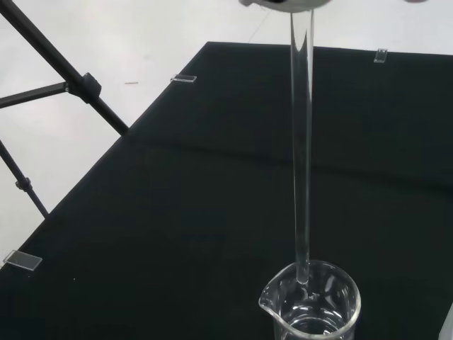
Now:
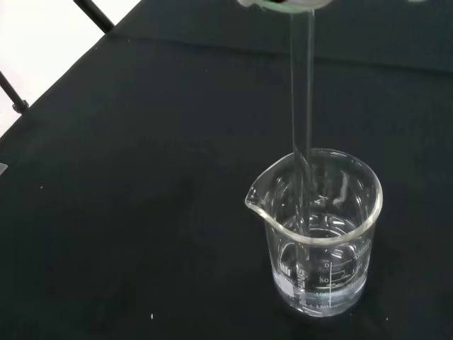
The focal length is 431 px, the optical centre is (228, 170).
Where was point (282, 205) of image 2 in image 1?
[285, 301]
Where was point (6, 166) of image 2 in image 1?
[41, 259]
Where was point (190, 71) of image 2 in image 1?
[196, 172]
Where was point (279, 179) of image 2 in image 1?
[282, 281]
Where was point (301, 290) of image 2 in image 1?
out of view
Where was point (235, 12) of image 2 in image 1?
[231, 118]
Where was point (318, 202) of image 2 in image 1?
[312, 297]
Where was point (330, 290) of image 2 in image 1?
out of view
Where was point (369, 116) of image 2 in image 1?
[347, 216]
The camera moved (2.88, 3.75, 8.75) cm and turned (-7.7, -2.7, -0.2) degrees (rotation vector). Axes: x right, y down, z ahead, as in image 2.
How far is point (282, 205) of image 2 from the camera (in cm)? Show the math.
Match in image 1: (285, 301)
Lens distortion: small
With the camera's turn undone = (285, 301) rotated by (7.7, 2.7, 0.2) degrees = (303, 241)
Disparity in y = 241 − 205 = 36 px
Pixels from centre = 241 − 170 = 71 px
Depth = (focal length × move down − pixels from centre × move ahead) ÷ disparity = (431 × 3.75 − 71 × 8.75) ÷ 36 = (1616.25 − 621.25) ÷ 36 = 995 ÷ 36 = 27.6 cm
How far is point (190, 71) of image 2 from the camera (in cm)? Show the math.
Match in image 1: (196, 172)
Lens distortion: small
With the camera's turn undone = (196, 172) rotated by (7.7, 2.7, 0.2) degrees = (216, 114)
Disparity in y = 114 − 71 = 43 px
Pixels from centre = 114 − 170 = -56 px
Depth = (focal length × move down − pixels from centre × move ahead) ÷ disparity = (431 × 3.75 − (-56) × 8.75) ÷ 43 = (1616.25 − (-490)) ÷ 43 = 2106.25 ÷ 43 = 49.0 cm
